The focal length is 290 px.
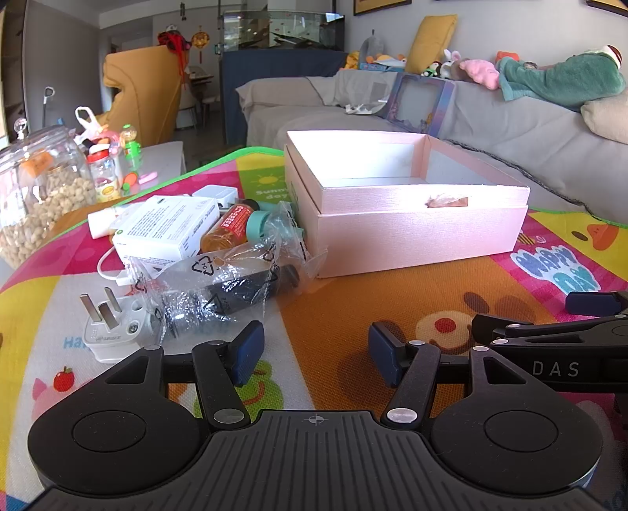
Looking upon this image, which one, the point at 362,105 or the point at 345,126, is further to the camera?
the point at 362,105

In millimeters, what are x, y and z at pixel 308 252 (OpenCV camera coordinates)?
(-5, -6, 202)

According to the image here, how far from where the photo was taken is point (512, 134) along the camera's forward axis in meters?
0.772

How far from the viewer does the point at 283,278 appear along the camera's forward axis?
0.598ft

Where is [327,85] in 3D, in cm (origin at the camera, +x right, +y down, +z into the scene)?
(8.9, -124.1, 182.3)

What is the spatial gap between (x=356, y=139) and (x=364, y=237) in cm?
20.5

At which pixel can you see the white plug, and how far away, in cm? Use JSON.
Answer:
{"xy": [112, 330], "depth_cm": 13.8}

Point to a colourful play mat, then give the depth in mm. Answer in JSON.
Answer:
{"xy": [392, 307], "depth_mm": 190}

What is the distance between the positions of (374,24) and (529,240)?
211.1 cm

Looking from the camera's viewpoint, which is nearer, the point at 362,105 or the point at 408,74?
the point at 408,74

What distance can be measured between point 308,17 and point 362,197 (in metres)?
2.687

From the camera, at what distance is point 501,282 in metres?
0.211

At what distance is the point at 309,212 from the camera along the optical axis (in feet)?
0.688

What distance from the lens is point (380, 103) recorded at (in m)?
1.334

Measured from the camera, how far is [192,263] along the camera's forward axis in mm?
161

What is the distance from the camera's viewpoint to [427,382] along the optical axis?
74 mm

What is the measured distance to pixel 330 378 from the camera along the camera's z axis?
14.5cm

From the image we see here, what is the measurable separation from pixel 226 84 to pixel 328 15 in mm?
1137

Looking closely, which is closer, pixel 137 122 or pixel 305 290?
pixel 305 290
